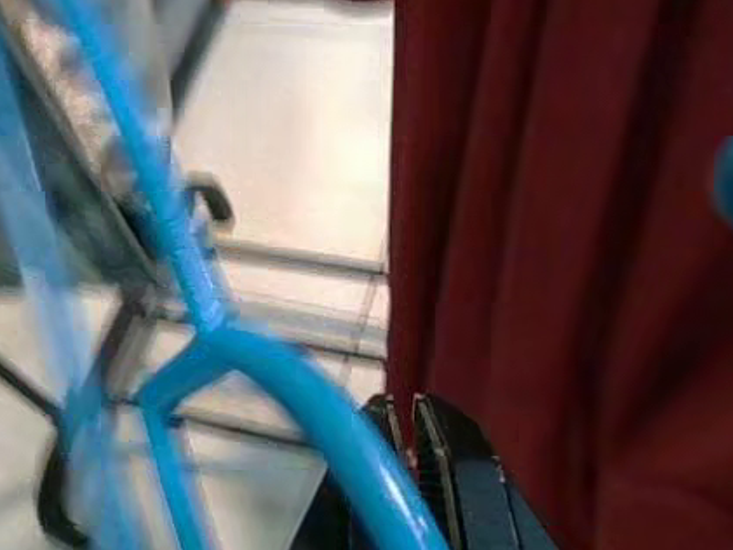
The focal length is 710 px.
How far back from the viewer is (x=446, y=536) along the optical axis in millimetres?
75

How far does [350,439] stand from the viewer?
2.89 inches

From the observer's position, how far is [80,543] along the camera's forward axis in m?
0.732

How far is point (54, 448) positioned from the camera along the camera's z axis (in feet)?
2.542

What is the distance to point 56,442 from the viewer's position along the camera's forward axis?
30.63 inches

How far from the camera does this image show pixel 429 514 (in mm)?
71

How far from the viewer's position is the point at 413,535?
68mm

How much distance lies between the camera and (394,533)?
0.223ft

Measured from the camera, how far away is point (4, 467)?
76.8 cm
